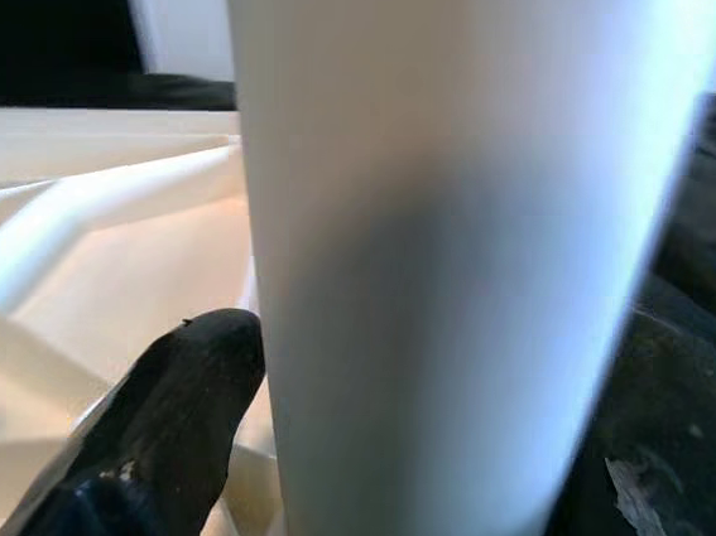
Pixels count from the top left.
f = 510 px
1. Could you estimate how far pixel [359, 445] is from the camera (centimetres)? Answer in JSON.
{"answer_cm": 5.7}
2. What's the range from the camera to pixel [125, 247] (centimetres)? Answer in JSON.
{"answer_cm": 24.0}
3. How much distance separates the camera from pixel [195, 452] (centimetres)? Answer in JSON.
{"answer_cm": 6.7}
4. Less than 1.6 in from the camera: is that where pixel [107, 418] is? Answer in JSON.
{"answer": false}
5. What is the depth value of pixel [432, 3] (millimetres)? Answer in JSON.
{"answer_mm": 38}
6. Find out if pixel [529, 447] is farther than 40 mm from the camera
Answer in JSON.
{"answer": true}
